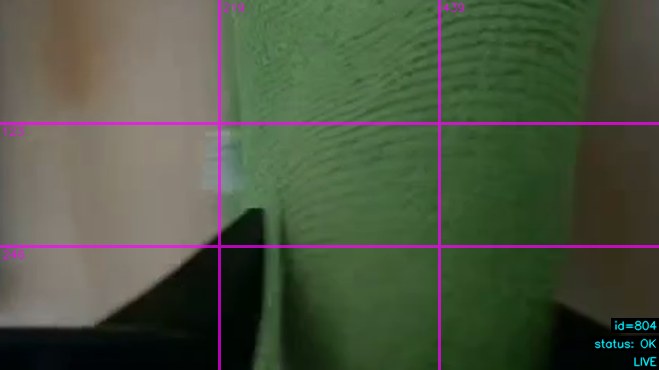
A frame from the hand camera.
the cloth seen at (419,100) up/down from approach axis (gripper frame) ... 3.5 centimeters up
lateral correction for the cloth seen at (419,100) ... right
